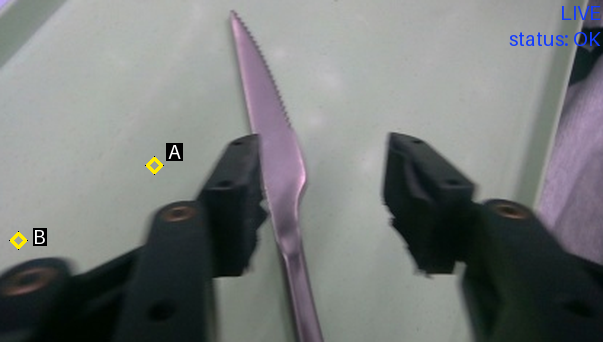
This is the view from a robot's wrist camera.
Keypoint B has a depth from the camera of 5in.
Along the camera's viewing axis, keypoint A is 6in out.
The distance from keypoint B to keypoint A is 2in.
